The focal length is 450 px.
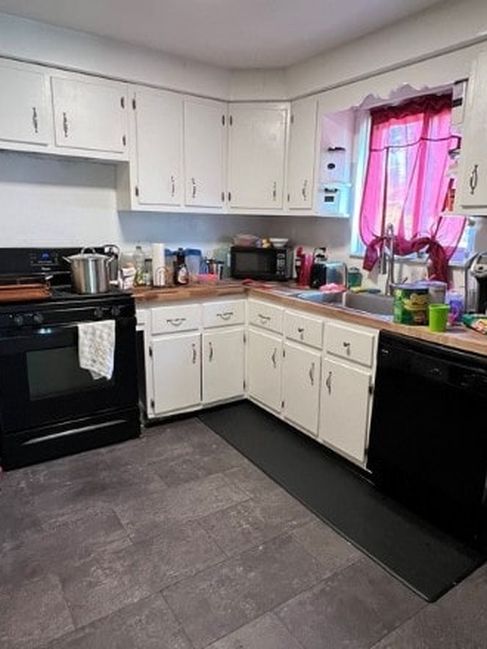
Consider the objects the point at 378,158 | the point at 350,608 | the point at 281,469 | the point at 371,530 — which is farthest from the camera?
the point at 378,158

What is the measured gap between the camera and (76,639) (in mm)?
1540

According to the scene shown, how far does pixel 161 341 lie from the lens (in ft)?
9.68

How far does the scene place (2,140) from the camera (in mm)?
2621

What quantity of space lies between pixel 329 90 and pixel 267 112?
519 millimetres

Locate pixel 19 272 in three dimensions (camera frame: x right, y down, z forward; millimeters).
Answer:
(-1394, -328, 2913)

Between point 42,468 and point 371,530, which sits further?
point 42,468

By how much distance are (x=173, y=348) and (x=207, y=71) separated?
1.93m

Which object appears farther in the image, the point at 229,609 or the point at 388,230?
the point at 388,230

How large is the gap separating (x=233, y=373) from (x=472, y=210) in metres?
1.88

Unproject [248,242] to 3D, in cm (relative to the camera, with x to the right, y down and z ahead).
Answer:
(5, -64, 352)

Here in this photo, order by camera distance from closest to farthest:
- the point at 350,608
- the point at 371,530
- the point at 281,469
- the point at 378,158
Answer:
the point at 350,608, the point at 371,530, the point at 281,469, the point at 378,158

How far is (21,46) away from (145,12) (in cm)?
74

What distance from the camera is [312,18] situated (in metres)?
2.39

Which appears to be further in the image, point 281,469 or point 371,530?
point 281,469

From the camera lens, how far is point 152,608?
1.65 metres

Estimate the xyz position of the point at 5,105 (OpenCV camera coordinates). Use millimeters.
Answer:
(-1316, -1219, 2595)

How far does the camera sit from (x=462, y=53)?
2153 mm

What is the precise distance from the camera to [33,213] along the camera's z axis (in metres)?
3.00

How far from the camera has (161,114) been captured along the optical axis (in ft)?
10.0

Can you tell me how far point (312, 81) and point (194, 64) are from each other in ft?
2.66

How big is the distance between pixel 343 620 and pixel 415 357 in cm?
111

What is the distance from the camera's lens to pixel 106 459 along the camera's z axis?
2.67 metres
